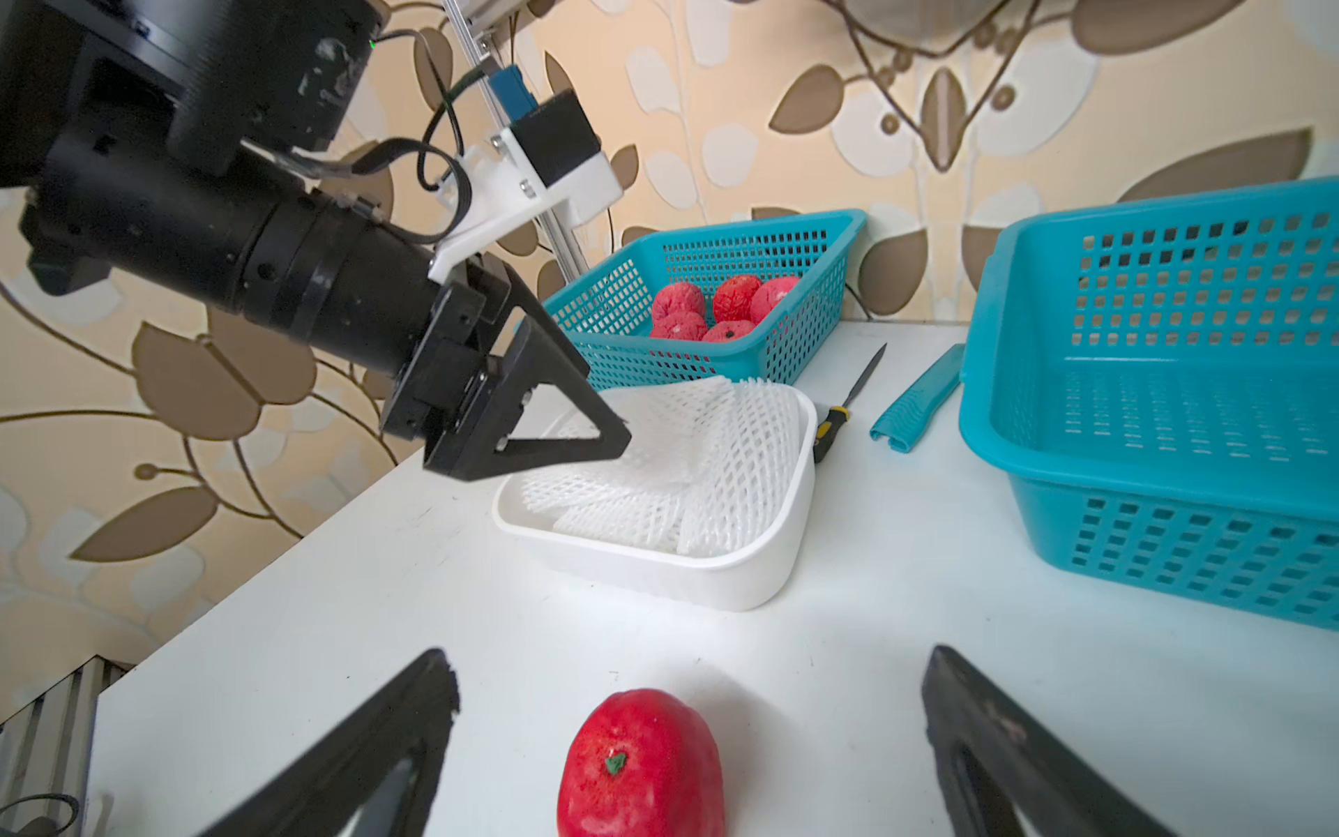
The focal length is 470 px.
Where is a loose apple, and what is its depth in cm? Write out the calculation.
Position in the image: (642, 761)
Endpoints: (565, 762), (721, 762)
Size in pixels = 721 - 565 = 156 px
Real size ≈ 7.0 cm
Depth = focal length × real size / size in pixels = 470 × 7.0 / 156 = 21.1 cm
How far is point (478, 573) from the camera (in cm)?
41.5
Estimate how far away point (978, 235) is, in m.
0.441
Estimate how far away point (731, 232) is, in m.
0.585
